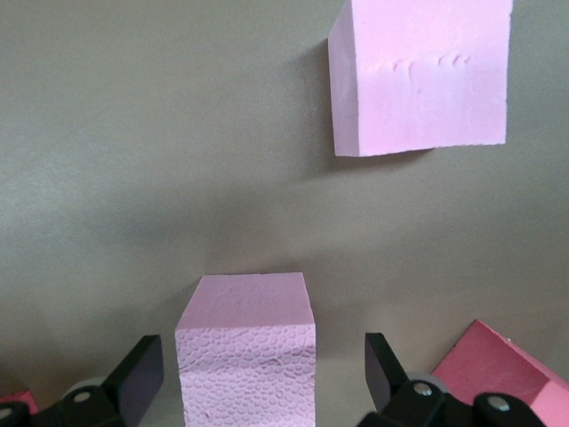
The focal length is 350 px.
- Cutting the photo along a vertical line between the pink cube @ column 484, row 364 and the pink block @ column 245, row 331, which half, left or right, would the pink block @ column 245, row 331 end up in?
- Left.
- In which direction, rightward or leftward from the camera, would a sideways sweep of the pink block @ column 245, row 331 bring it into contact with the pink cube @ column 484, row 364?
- Rightward.
